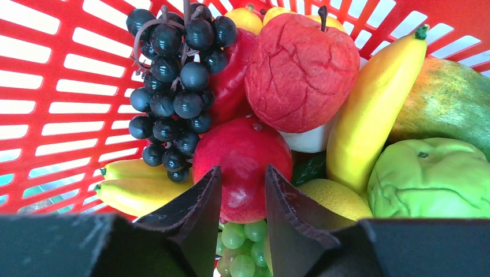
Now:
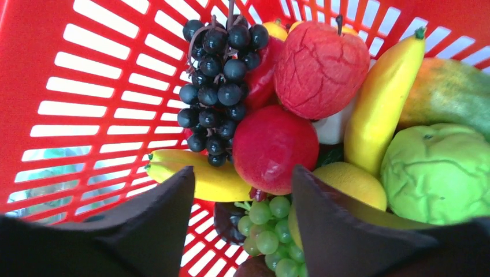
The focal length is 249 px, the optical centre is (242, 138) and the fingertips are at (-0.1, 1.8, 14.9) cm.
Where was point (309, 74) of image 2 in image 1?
[290, 83]
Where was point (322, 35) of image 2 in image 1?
[304, 33]
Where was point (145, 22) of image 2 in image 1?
[68, 13]
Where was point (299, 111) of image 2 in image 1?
[277, 125]
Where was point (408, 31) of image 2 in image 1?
[404, 26]
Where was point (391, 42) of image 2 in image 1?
[381, 37]
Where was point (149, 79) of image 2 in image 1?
[90, 84]
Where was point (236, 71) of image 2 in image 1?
[195, 78]
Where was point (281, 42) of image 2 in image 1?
[253, 38]
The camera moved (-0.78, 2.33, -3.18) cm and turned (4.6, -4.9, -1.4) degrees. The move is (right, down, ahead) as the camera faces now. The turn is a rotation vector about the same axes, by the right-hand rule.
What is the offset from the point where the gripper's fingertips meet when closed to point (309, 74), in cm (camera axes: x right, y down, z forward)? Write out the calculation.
Same point in image 1: (290, 83)
Lens distortion: small
With the camera's turn undone = (290, 83) rotated by (-4.6, 4.9, 1.4) degrees = (313, 104)
Parallax in y = 104 - 74 = 30 px
Pixels from centre = 104 - 138 = -34 px
Depth = (focal length × move down - pixels from centre × move ahead) / parallax = (249 × 2.33 - (-34) × (-3.18)) / 30 = (580.17 - 108.12) / 30 = 472.05 / 30 = 15.7 cm
Right of the camera = (x - centre x) × depth / focal length = (309 - 242) × 15.7 / 249 = 4.2 cm
Down from the camera = (y - centre y) × depth / focal length = (74 - 138) × 15.7 / 249 = -4.0 cm
From the fingertips = (right, down, depth) - fingertips = (4.2, -4.0, 15.7) - (-0.1, 1.8, 14.9) = (4.3, -5.8, 0.8) cm
Between the fingers? no
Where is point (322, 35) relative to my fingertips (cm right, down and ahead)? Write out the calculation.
Same point in image 1: (304, 33)
Lens distortion: small
With the camera's turn undone = (304, 33) rotated by (-4.6, 4.9, 1.4) degrees = (327, 55)
Parallax in y = 55 - 35 = 20 px
Pixels from centre = 55 - 138 = -83 px
Depth = (focal length × move down - pixels from centre × move ahead) / parallax = (249 × 2.33 - (-83) × (-3.18)) / 20 = (580.17 - 263.94) / 20 = 316.23 / 20 = 15.8 cm
Right of the camera = (x - centre x) × depth / focal length = (322 - 242) × 15.8 / 249 = 5.1 cm
Down from the camera = (y - centre y) × depth / focal length = (35 - 138) × 15.8 / 249 = -6.5 cm
From the fingertips = (right, down, depth) - fingertips = (5.1, -6.5, 15.8) - (-0.1, 1.8, 14.9) = (5.2, -8.3, 0.9) cm
Between the fingers? no
